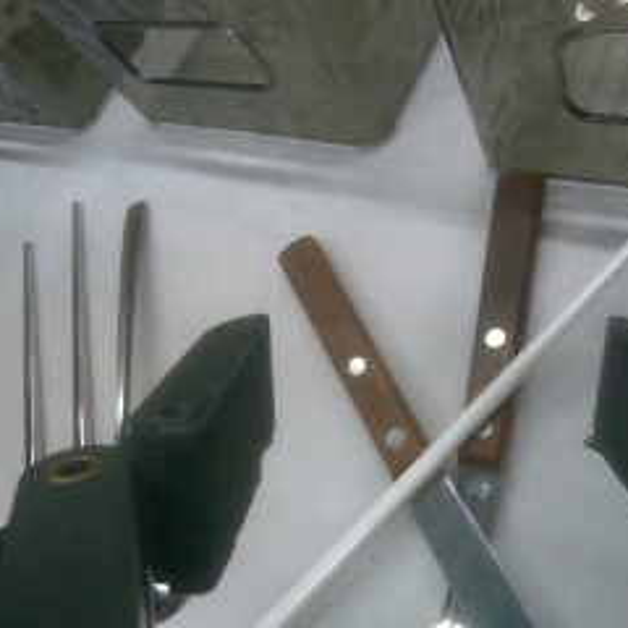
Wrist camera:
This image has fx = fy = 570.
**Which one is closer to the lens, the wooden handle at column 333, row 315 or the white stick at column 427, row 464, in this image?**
the white stick

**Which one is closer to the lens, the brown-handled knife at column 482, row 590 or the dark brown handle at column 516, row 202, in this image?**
the brown-handled knife

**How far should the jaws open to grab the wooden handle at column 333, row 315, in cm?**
1.5 centimeters

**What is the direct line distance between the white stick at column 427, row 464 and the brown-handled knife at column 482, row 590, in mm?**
34 millimeters

